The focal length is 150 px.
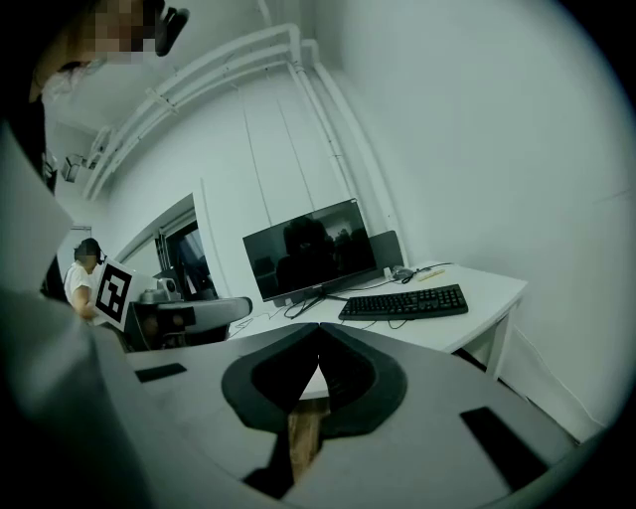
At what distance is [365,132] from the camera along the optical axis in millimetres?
884

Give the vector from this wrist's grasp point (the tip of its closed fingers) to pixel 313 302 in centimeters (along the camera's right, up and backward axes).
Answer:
(-2.1, -23.5, -68.4)

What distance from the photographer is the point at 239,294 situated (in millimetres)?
1015

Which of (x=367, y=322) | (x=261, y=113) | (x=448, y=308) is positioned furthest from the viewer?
(x=261, y=113)

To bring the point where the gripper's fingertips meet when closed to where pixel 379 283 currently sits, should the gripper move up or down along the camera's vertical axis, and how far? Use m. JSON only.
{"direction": "down", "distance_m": 0.134}

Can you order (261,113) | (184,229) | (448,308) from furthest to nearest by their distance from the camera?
(184,229)
(261,113)
(448,308)

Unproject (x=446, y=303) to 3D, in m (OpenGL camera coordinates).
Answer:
(0.387, -0.164, -0.362)

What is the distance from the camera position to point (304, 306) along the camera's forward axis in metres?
0.787

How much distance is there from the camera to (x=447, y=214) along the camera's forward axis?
62.1cm

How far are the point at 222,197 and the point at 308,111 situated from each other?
0.899 meters

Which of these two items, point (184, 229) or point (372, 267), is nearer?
point (372, 267)

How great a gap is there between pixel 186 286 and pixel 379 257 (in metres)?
1.956

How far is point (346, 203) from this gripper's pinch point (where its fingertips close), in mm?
683

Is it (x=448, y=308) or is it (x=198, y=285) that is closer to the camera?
(x=448, y=308)

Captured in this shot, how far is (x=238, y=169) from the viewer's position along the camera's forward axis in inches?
38.58

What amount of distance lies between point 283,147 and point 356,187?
0.600m

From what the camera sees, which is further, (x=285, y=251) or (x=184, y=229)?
(x=184, y=229)

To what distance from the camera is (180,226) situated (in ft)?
4.020

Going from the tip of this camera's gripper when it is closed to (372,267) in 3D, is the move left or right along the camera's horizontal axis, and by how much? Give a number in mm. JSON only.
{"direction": "right", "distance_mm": 271}

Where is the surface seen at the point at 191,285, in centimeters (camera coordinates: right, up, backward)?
(-138.0, -39.3, -132.7)

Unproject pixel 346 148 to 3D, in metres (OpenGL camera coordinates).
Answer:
(0.193, 0.706, -0.933)

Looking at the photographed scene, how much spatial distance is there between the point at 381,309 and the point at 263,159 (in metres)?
1.169

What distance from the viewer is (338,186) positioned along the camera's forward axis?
2.895ft

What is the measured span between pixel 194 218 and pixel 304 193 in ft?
3.759

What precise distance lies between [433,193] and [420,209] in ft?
0.639

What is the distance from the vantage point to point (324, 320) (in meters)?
0.601

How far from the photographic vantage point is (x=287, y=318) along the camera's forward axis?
2.394 feet
